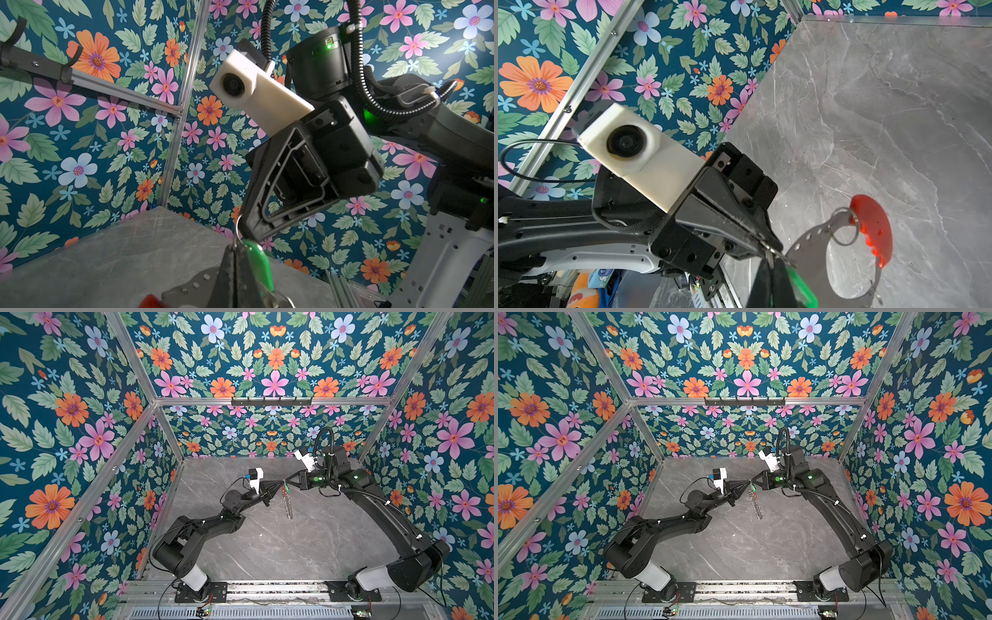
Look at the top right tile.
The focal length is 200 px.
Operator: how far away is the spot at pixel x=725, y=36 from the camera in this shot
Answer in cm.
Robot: Approximately 67 cm
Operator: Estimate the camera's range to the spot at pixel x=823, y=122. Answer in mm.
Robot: Approximately 475 mm
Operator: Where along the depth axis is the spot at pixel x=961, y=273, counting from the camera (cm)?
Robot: Approximately 24 cm
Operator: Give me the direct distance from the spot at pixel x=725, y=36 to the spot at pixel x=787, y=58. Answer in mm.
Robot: Approximately 216 mm
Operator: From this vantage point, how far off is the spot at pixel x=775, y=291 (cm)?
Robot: Approximately 7 cm
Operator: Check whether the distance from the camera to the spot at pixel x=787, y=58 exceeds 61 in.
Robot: No
